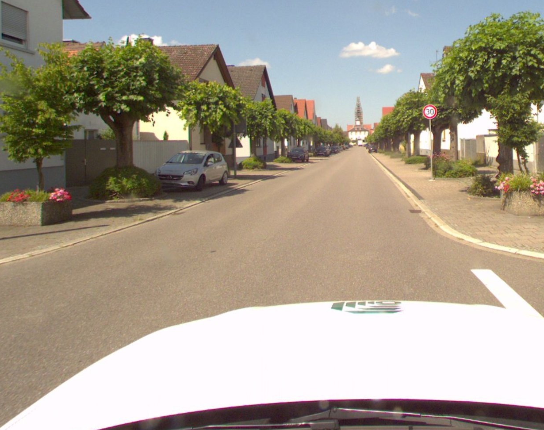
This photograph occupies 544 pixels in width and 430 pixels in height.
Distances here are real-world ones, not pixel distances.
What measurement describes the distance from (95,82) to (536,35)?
1162 cm

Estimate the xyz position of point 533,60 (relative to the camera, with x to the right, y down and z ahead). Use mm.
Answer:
(5866, -3349, 8311)

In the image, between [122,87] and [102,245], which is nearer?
[102,245]

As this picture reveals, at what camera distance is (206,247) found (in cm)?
754

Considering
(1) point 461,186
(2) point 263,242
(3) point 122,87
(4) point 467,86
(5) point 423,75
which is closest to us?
(2) point 263,242

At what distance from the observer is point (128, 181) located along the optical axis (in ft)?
46.8

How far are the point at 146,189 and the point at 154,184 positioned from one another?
309mm

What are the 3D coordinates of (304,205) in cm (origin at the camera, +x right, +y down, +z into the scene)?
(95, -25, 1174)

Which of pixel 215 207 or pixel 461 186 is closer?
pixel 215 207

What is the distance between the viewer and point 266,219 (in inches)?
392

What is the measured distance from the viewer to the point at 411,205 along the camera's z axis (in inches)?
445

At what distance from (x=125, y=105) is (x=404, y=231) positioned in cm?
907

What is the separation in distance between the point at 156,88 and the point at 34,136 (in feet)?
12.4

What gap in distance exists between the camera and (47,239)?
9.44 metres

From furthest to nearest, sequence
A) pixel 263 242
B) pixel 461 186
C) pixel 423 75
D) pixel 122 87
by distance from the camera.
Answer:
1. pixel 423 75
2. pixel 461 186
3. pixel 122 87
4. pixel 263 242

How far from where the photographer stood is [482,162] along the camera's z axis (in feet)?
79.5

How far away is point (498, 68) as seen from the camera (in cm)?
892

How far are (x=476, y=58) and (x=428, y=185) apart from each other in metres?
7.68

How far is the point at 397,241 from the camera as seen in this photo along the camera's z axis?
6.98m

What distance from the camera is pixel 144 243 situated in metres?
8.44

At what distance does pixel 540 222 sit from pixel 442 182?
9648mm

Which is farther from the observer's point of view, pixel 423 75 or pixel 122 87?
pixel 423 75

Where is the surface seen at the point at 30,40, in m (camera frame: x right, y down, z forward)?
(-7.73, -5.74, 15.29)
